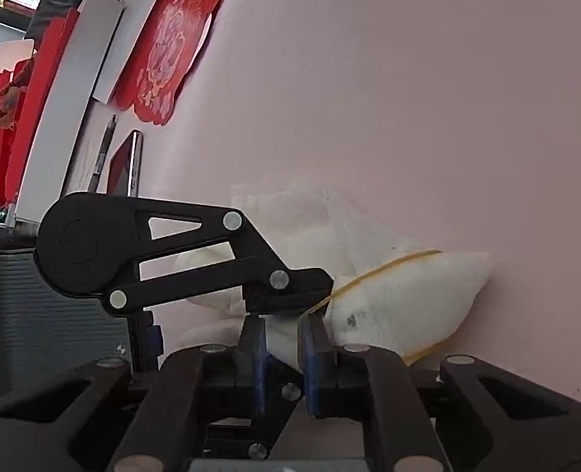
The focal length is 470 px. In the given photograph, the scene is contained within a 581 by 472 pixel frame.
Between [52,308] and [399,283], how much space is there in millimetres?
134

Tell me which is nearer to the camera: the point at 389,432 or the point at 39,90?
the point at 389,432

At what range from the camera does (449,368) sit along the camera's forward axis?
8.7 cm

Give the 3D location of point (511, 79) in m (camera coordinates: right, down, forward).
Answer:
(0.088, -0.061, 0.168)

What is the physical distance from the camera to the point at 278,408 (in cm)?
17.3

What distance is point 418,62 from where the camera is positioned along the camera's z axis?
8.25 inches

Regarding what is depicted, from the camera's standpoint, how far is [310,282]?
0.181 metres

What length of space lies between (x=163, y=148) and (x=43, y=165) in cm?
41.9

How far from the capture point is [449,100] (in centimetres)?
19.1

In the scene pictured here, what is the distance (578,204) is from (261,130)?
0.209 m

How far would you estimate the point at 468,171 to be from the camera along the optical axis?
178 millimetres

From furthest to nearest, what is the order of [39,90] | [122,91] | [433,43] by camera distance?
1. [39,90]
2. [122,91]
3. [433,43]

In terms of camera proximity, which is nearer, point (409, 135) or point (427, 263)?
point (427, 263)

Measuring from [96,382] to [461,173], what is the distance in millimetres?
153

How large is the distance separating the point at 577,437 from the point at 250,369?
0.063 m

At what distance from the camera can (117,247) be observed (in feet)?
0.588

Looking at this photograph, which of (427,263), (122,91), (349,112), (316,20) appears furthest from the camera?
(122,91)

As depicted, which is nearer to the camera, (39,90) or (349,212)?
(349,212)

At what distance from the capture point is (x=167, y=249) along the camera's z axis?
0.585 feet

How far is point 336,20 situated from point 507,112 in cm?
14.0

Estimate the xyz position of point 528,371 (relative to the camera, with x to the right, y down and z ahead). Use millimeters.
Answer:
(79, 46, 141)

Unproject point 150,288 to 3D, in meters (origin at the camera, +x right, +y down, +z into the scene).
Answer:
(-0.053, 0.020, 0.177)

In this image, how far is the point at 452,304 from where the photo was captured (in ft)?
0.465
